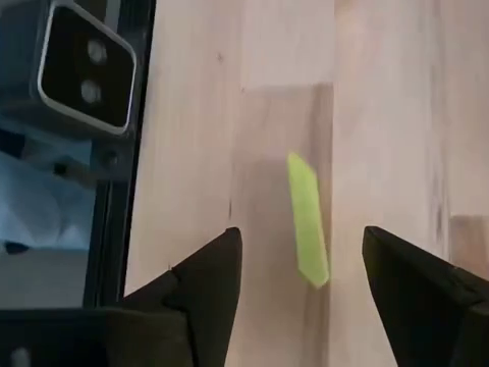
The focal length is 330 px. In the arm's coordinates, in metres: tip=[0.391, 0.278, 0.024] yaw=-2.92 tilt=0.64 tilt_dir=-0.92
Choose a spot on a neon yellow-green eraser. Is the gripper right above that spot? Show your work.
Neon yellow-green eraser: at (307, 220)
Where the gripper would land: (320, 243)
Error right in the image ≈ -0.006 m
Error up in the image ≈ 0.010 m
Image right, in the arm's axes = (cos(yaw), sin(yaw)) = (cos(-2.92), sin(-2.92)) = (-0.976, -0.220)
Image up, in the arm's axes = (-sin(yaw), cos(yaw)) = (0.220, -0.976)
Move = error right × image right + error up × image up = -0.006 × (-0.976, -0.220) + 0.010 × (0.220, -0.976) = (0.008, -0.008) m
Target = tip + move = (0.391, 0.278) + (0.008, -0.008) = (0.399, 0.270) m
Length of the move = √(0.008² + (-0.008)²) = 0.011 m
Lined up (within 0.02 m)? 0.011 < 0.02, so yes
